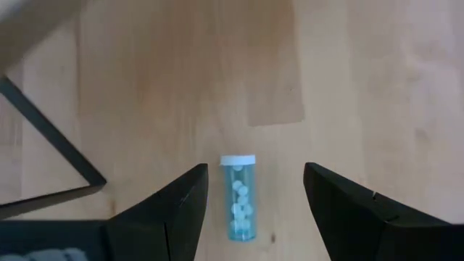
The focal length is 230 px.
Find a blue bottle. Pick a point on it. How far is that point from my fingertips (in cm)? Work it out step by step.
Where the fingertips would meet: pixel (255, 171), depth ≈ 10.9 cm
Blue bottle: pixel (239, 164), depth ≈ 17.2 cm
Ahead = object depth - fingertip depth = 17.2 - 10.9 = 6.3 cm
Right of the fingertips ≈ -0.6 cm
Down from the fingertips ≈ 0.5 cm
Distance = √(ahead² + right² + down²) = √(6.3² + (-0.6)² + 0.5²) = 6.3 cm
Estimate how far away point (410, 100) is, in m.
0.198
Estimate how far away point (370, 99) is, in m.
0.198
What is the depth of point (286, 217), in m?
0.183
